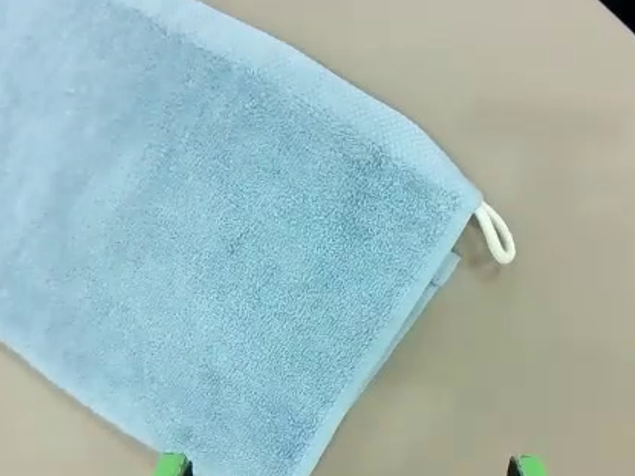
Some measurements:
Input: I want to know how far the spot at pixel (x=156, y=397) is from the camera.
(A) 492 millimeters (B) 345 millimeters (C) 170 millimeters (D) 242 millimeters
Output: (D) 242 millimeters
Input: How far is the spot at pixel (x=363, y=466) located from the spot at pixel (x=250, y=238)?
(A) 119 millimeters (B) 34 millimeters (C) 64 millimeters
Output: (A) 119 millimeters
Input: Depth of the spot at pixel (x=612, y=443) from the viewer?
(A) 87 millimeters (B) 148 millimeters (C) 251 millimeters
Output: (C) 251 millimeters
